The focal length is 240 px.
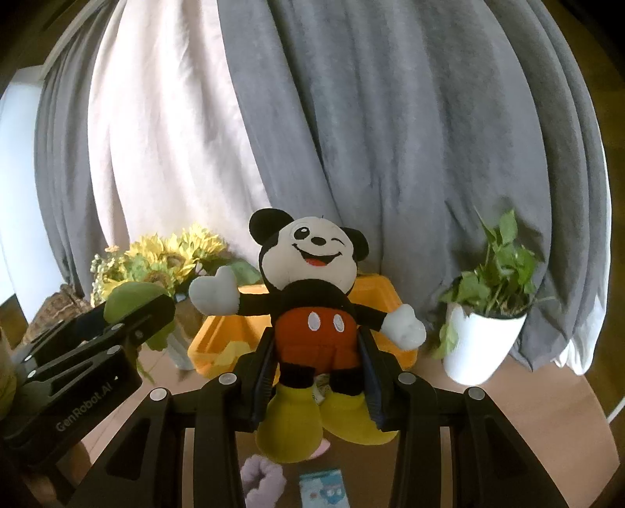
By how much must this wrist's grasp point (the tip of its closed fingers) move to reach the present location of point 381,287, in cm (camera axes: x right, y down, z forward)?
(10.8, -0.5, 26.3)

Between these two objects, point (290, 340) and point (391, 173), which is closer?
point (290, 340)

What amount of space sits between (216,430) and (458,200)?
468mm

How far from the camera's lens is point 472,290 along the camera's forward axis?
245 millimetres

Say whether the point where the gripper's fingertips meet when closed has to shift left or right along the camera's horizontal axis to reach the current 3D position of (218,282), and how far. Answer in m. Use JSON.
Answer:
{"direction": "left", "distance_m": 0.048}

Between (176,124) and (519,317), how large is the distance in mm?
659

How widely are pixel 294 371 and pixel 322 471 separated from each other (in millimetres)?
232

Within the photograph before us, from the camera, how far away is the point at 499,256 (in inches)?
9.98

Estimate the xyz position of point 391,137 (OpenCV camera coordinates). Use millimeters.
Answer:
(121, -212, 335)

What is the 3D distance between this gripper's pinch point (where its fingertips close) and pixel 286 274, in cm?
3.8

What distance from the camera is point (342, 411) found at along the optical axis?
91mm

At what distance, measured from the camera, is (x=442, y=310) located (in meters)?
0.451

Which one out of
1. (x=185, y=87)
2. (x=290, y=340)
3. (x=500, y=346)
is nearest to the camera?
(x=290, y=340)

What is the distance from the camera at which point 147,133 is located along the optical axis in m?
0.353

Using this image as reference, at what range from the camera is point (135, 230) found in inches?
17.05

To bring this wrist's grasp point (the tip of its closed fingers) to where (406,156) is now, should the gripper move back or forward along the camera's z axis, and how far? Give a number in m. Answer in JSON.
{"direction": "forward", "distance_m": 0.170}

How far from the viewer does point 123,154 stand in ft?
1.209

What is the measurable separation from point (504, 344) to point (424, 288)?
0.186m

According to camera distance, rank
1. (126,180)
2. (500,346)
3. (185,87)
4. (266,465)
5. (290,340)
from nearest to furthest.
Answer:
(290,340) → (266,465) → (500,346) → (185,87) → (126,180)

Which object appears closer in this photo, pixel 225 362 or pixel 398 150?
pixel 225 362

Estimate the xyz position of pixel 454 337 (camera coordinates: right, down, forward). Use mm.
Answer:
(187, 93, 278)

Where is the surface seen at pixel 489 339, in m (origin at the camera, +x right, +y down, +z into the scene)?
(0.240, 0.098, 0.261)

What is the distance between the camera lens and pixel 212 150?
0.368 metres

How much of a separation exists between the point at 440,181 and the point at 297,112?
0.241 m

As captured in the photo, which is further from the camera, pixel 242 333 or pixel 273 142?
pixel 242 333

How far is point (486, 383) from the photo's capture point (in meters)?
0.307

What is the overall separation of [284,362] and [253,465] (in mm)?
220
